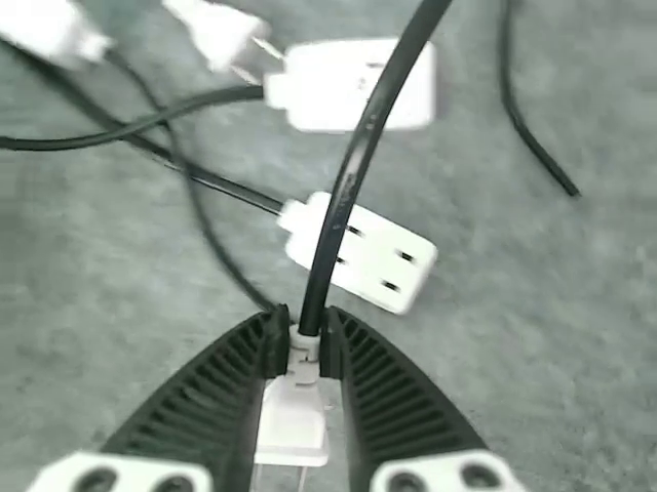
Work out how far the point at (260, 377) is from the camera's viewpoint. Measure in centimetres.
approximately 10.5 cm
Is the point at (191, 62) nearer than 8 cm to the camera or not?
no
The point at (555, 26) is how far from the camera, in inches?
approximately 7.1 in
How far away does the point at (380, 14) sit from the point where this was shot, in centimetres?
approximately 17.9 cm
